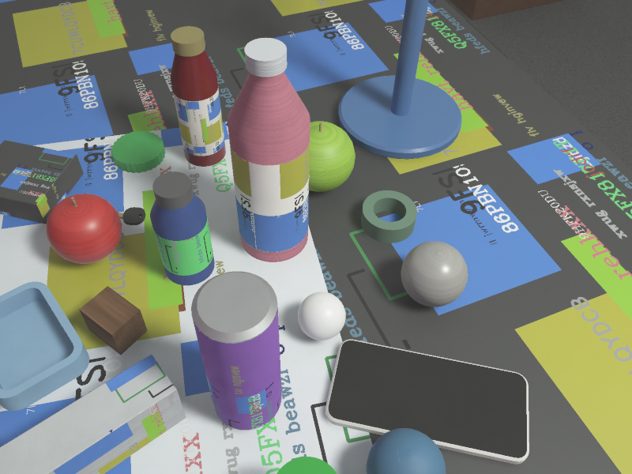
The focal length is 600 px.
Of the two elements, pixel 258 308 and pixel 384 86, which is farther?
pixel 384 86

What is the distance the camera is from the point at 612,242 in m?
0.589

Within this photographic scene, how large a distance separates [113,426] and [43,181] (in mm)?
285

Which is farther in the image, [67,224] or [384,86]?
[384,86]

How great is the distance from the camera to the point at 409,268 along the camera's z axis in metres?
0.508

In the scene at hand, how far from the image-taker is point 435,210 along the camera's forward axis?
0.611 metres

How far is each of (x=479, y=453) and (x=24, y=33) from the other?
760mm

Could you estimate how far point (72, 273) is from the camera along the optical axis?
54.8 cm

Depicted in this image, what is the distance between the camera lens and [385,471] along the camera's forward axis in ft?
1.288

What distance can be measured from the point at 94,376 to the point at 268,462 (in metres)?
0.157

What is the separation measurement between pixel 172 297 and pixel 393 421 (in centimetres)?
21.8

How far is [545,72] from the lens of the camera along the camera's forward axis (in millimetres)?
2389

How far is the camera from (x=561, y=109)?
72.5cm

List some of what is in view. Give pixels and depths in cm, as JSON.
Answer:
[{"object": "bottle", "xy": [270, 156], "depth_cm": 46.4}, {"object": "ball", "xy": [434, 273], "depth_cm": 49.5}, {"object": "key", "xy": [133, 216], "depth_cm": 59.1}]

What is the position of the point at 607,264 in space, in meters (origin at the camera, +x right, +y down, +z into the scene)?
(0.275, 0.026, 0.571)

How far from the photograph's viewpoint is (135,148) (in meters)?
0.643

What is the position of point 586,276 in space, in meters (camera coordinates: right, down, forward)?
(0.251, 0.037, 0.560)

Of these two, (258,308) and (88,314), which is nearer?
(258,308)
